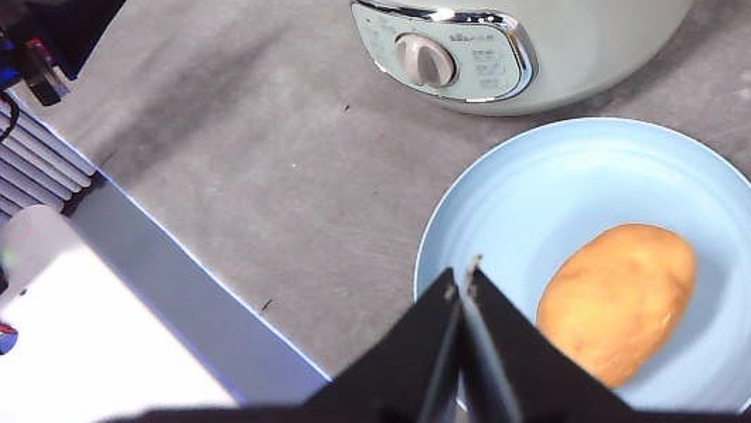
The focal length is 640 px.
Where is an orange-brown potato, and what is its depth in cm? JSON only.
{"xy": [613, 304], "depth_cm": 29.7}
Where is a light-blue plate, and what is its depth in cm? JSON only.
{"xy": [569, 180], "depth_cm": 40.0}
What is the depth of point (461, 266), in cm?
38.7
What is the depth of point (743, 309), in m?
0.334
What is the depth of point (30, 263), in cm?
48.4
